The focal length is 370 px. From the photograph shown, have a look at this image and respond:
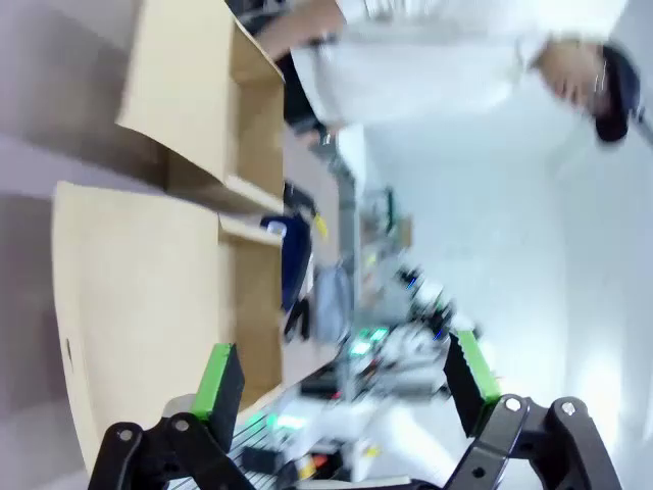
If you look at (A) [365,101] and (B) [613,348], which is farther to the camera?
(B) [613,348]

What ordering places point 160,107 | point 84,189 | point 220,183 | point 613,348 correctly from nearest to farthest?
1. point 84,189
2. point 160,107
3. point 220,183
4. point 613,348

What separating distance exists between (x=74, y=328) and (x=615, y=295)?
314.0cm

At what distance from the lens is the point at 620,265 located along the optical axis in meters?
2.18

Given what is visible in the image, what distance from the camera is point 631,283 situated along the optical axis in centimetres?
203.3

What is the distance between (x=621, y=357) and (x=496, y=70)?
253.5 cm

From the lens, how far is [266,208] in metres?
0.53

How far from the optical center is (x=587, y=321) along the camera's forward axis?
259.6 centimetres

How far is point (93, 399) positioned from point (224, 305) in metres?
0.35

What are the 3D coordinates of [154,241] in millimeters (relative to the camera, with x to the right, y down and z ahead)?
(-148, -8, 296)

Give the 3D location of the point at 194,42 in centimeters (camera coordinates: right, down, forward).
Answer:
(-13.7, -21.6, 32.6)

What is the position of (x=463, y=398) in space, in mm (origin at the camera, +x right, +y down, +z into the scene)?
(47, 50, 113)

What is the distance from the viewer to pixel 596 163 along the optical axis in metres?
2.50

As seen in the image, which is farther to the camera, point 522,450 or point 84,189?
point 84,189

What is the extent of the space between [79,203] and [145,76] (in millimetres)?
113

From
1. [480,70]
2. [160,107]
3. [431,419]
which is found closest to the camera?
[160,107]

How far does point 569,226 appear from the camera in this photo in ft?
9.81

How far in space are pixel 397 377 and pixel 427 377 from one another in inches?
9.27

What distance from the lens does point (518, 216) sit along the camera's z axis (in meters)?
3.28

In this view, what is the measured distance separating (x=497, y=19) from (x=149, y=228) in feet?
2.42

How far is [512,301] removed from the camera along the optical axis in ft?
10.48

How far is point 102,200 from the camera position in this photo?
0.799 ft

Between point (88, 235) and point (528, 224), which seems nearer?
point (88, 235)
